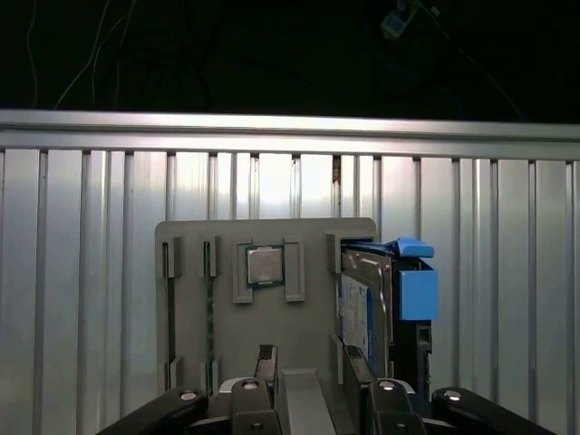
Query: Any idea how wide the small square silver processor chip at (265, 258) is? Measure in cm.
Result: 3.2 cm
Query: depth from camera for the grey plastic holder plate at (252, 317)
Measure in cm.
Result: 33.4 cm
